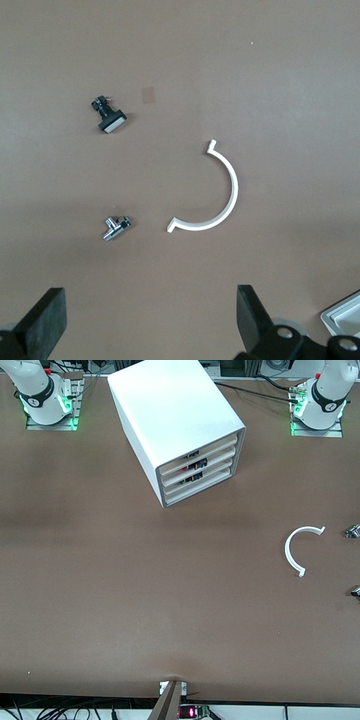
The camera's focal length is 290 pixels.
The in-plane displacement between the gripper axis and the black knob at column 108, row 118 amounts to 10.4 cm to the left and 14.8 cm up.
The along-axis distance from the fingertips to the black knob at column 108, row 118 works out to 38.1 cm.
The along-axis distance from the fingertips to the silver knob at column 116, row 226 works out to 39.2 cm.
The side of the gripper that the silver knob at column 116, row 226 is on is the left.
